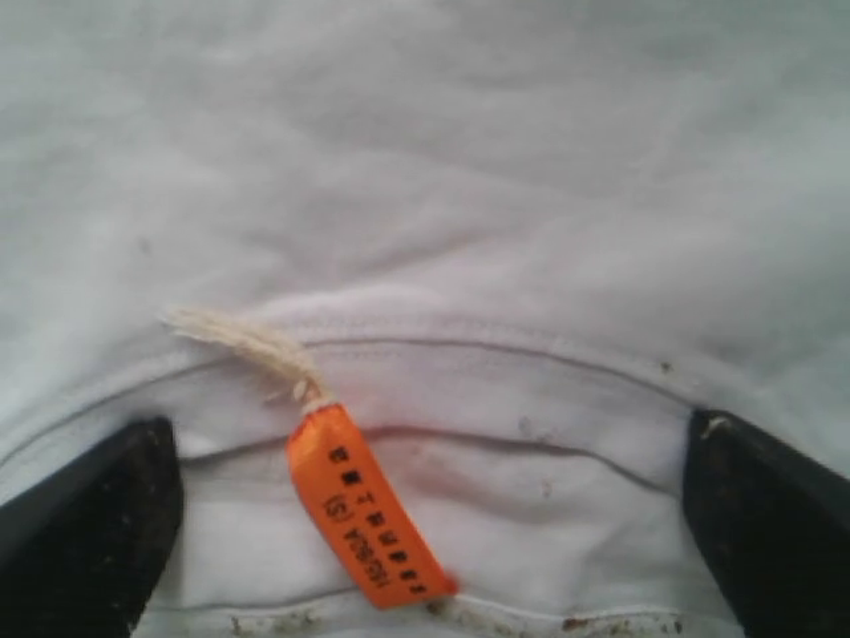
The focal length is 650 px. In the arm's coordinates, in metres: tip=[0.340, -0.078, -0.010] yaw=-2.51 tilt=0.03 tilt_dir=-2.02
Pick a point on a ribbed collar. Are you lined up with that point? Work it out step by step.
Ribbed collar: pixel (558, 366)
Going straight down, the gripper lands at: (431, 453)
Error right in the image ≈ 0.023 m
Error up in the image ≈ 0.018 m
Image right, in the arm's axes = (cos(yaw), sin(yaw)) = (cos(-2.51), sin(-2.51)) = (-0.807, -0.590)
Image up, in the arm's axes = (-sin(yaw), cos(yaw)) = (0.590, -0.807)
Move = error right × image right + error up × image up = 0.023 × (-0.807, -0.590) + 0.018 × (0.590, -0.807) = (-0.008, -0.028) m
Goal = tip + move = (0.340, -0.078) + (-0.008, -0.028) = (0.332, -0.106) m
Distance to move = √((-0.008)² + (-0.028)²) = 0.029 m
Lined up (within 0.02 m)? 0.029 ≥ 0.02, so no
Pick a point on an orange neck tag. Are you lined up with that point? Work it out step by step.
Orange neck tag: pixel (356, 523)
Going straight down, the gripper lands at: (431, 453)
Error right in the image ≈ -0.012 m
Error up in the image ≈ -0.003 m
Image right, in the arm's axes = (cos(yaw), sin(yaw)) = (cos(-2.51), sin(-2.51)) = (-0.807, -0.590)
Image up, in the arm's axes = (-sin(yaw), cos(yaw)) = (0.590, -0.807)
Move = error right × image right + error up × image up = -0.012 × (-0.807, -0.590) + (-0.003) × (0.590, -0.807) = (0.008, 0.010) m
Goal = tip + move = (0.340, -0.078) + (0.008, 0.010) = (0.348, -0.068) m
Distance to move = √(0.008² + 0.010²) = 0.013 m
Lined up (within 0.02 m)? 0.013 < 0.02, so yes
